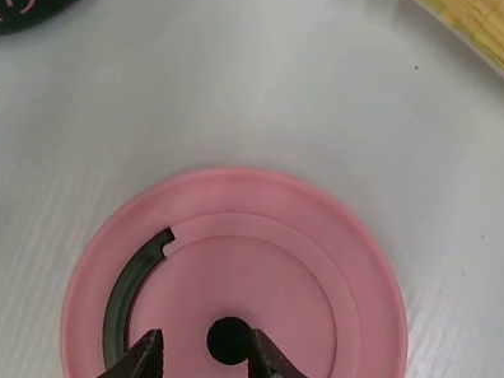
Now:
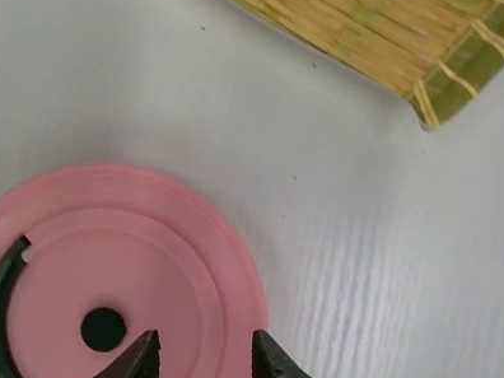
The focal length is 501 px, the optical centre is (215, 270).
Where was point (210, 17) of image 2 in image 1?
[426, 57]
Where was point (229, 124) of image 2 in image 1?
[426, 168]
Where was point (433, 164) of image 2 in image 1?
out of view
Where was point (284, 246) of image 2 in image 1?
[459, 304]
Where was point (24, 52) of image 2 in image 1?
[230, 59]
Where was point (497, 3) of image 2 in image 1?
out of view
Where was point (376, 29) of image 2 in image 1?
out of view
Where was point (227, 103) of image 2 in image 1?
[427, 147]
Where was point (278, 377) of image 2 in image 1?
on the gripper
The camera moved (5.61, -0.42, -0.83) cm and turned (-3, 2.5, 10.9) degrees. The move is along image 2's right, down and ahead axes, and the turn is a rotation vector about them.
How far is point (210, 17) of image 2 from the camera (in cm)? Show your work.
In image 1: (426, 57)
Lens distortion: small
With the camera's turn undone = (426, 57) rotated by (3, -2.5, -10.9) degrees = (359, -6)
Disparity in x = 359 − 210 = 149 px
Pixels from centre = 359 − 215 = 144 px
Depth = (focal length × move right − pixels from centre × move ahead) / disparity = (501 × 5.61 − 144 × (-0.83)) / 149 = (2810.61 − (-119.52)) / 149 = 2930.13 / 149 = 19.7 cm
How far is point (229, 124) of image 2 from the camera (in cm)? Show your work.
In image 1: (426, 168)
Lens distortion: small
With the camera's turn undone = (426, 168) rotated by (3, -2.5, -10.9) degrees = (378, 106)
Disparity in x = 378 − 229 = 149 px
Pixels from centre = 378 − 215 = 163 px
Depth = (focal length × move right − pixels from centre × move ahead) / disparity = (501 × 5.61 − 163 × (-0.83)) / 149 = (2810.61 − (-135.29)) / 149 = 2945.9 / 149 = 19.8 cm
